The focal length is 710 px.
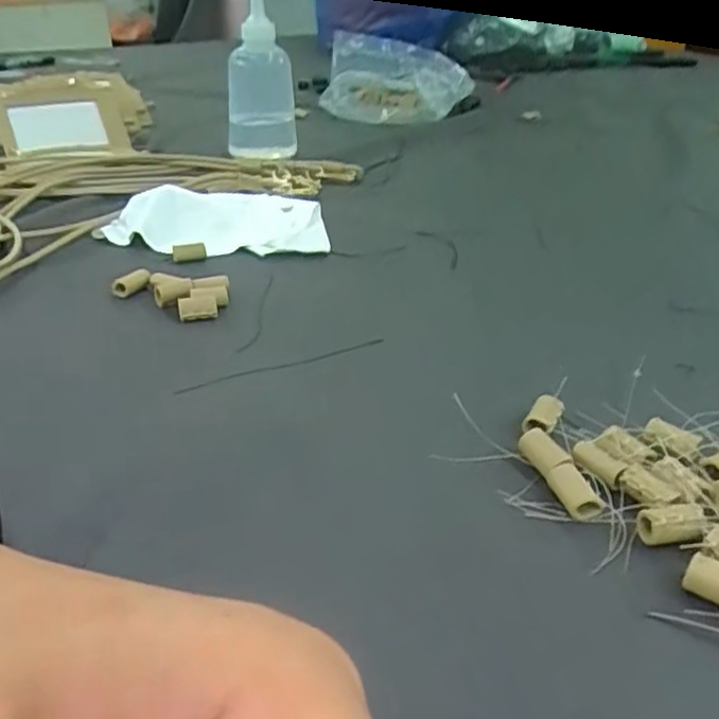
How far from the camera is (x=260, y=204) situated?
53.6 centimetres

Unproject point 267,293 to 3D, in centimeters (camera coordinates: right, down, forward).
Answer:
(-5.4, -3.9, 42.1)

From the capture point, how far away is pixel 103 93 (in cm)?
81.6

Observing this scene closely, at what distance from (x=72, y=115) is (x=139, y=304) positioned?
1.350 ft

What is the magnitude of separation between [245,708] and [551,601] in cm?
16.6

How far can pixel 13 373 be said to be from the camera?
0.36 m

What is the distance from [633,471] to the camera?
0.26 metres

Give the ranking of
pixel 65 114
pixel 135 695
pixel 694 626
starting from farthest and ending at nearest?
1. pixel 65 114
2. pixel 694 626
3. pixel 135 695

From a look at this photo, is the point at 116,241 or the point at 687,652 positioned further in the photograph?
the point at 116,241

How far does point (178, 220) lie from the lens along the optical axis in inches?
19.43

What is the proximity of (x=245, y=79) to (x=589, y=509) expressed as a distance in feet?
1.87

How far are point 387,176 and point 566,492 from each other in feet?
1.50

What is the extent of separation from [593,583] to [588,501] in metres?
0.03

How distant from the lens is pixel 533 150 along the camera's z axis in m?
0.79

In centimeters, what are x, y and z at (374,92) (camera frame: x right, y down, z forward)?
(1.9, -32.9, 88.2)

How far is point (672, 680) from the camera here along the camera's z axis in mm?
196

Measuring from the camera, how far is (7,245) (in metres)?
0.45

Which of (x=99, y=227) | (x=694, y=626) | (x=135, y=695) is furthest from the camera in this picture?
(x=99, y=227)

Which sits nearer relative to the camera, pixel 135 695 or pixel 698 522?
pixel 135 695

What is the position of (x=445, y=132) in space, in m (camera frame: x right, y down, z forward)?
(0.097, -0.255, 0.801)

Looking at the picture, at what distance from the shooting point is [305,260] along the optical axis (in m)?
0.47

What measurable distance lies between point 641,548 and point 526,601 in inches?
2.05

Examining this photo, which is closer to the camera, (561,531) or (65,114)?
(561,531)
